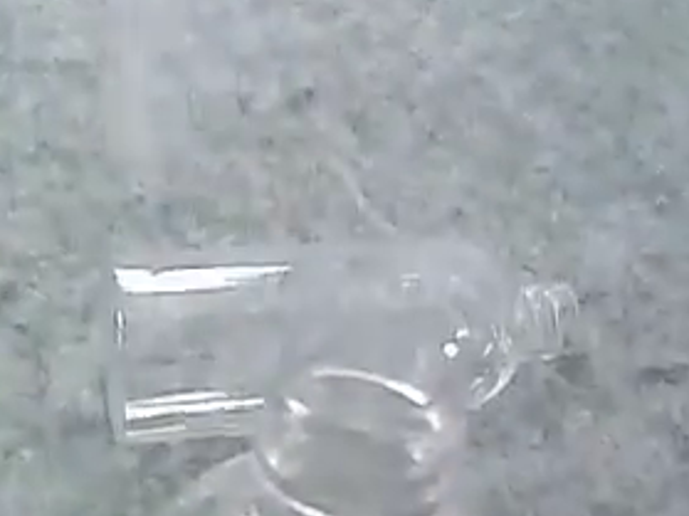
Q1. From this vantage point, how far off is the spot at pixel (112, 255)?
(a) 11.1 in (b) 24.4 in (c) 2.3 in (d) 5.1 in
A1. (a) 11.1 in

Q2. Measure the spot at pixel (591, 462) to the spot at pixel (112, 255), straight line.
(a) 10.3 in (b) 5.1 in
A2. (b) 5.1 in

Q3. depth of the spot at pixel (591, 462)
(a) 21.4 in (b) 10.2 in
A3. (b) 10.2 in

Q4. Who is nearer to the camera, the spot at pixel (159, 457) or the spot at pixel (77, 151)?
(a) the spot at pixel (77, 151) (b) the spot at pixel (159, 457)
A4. (b) the spot at pixel (159, 457)

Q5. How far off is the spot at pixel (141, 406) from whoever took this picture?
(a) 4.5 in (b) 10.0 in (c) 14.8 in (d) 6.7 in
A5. (b) 10.0 in

